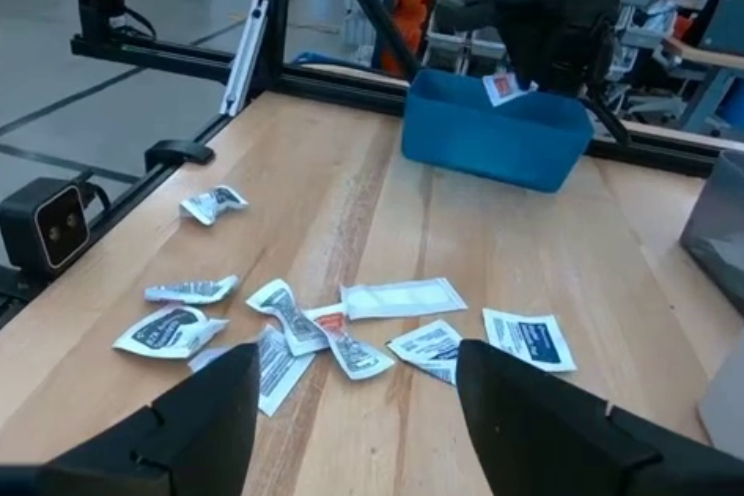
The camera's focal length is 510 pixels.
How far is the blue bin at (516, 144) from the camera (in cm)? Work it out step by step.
Actual span ≈ 17.7 cm
Opposite edges: (406, 108), (585, 152)
Apparent span = √((585 - 406)² + (152 - 108)²) = 184 px
Distance = focal length · actual span / apparent span = 510 · 17.7 / 184 = 49.1 cm
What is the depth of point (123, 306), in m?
0.316
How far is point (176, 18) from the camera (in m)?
3.573
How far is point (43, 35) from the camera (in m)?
3.515
